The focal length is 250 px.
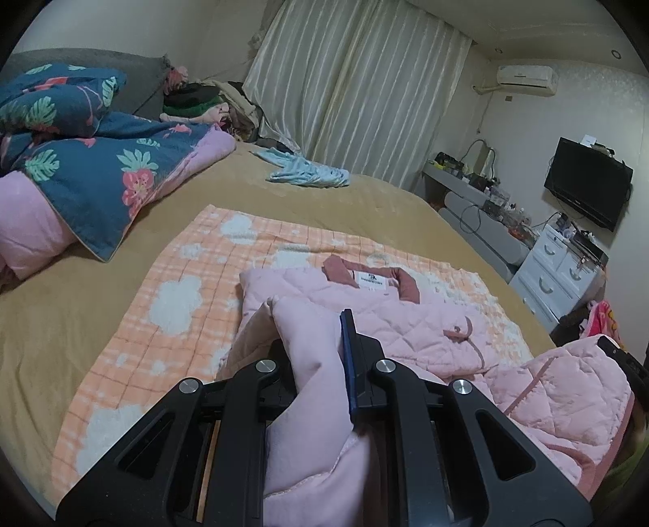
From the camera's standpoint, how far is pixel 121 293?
345 millimetres

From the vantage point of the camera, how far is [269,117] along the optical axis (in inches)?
91.58

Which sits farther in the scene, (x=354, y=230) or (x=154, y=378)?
(x=354, y=230)

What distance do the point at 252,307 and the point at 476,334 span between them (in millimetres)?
466

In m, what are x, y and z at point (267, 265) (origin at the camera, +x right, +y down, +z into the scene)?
(-0.126, 0.016, 0.549)

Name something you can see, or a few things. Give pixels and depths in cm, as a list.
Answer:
- pink quilted jacket [410,324]: 40.1 cm
- orange-and-white blanket [179,308]: 37.2 cm
- cream curtains [357,93]: 225.6 cm

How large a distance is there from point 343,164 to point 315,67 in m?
1.172

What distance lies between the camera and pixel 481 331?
1.550 feet

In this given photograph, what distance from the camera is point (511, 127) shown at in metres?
1.843

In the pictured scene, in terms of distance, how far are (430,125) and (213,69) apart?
2565 millimetres

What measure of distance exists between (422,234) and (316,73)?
7.066 feet

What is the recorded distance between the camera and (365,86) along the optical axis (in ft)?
7.241

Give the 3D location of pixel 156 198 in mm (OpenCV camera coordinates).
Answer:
(-490, -176, 599)

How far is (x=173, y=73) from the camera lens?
4.156 feet

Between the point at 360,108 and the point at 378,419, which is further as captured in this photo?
the point at 360,108

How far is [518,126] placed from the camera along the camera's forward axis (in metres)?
1.744

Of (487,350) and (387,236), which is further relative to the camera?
(387,236)

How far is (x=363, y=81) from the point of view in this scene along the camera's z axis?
85.59 inches
